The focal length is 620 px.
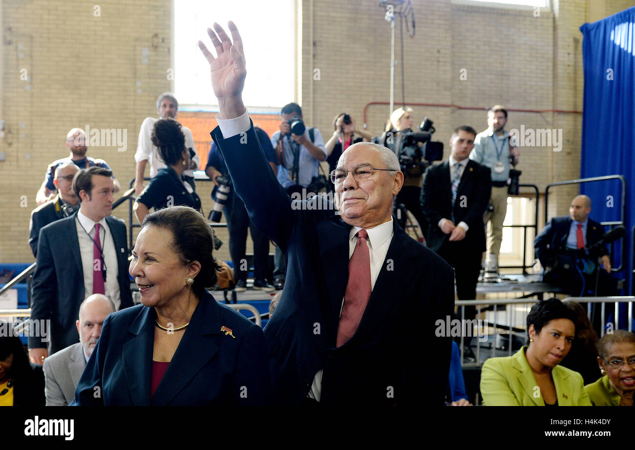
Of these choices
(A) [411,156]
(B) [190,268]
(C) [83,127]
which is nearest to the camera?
(B) [190,268]

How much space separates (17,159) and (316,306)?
24.9ft

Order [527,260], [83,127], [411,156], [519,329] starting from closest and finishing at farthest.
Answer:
[411,156] → [519,329] → [83,127] → [527,260]

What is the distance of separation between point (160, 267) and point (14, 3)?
7.93 meters

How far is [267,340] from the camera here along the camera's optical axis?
189 cm

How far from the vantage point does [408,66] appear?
9539 mm

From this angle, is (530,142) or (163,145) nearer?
(163,145)

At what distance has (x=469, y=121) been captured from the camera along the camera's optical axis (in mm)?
9945

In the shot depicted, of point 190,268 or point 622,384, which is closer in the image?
point 190,268

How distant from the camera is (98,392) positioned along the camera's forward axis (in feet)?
5.72

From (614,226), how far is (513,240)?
2.73 m

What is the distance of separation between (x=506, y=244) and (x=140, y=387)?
9.57 meters

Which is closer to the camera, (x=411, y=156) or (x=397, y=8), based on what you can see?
(x=411, y=156)

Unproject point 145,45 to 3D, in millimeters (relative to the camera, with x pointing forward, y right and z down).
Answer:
(8617, -2392, -2504)

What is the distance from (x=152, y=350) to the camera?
1753 mm

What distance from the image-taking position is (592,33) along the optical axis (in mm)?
10273

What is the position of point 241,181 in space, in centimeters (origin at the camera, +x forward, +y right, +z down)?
(191, -24, -14)

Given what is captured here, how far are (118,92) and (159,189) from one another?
17.3 ft

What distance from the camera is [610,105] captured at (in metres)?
9.91

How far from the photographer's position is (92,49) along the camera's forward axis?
8430 millimetres

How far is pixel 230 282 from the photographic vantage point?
3.71 metres

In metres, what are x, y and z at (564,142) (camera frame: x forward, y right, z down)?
(10.54, 4.21, -1.40)

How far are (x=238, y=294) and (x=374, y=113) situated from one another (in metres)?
5.15
